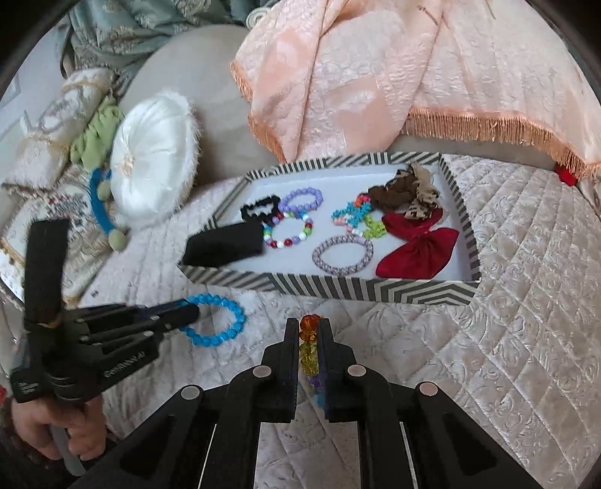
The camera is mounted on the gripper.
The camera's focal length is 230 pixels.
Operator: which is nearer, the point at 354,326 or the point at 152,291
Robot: the point at 354,326
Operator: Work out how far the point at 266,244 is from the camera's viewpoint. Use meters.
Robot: ~0.291 m
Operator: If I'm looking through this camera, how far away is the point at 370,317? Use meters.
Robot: ~0.188 m
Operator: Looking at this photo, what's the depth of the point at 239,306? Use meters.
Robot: ~0.240 m
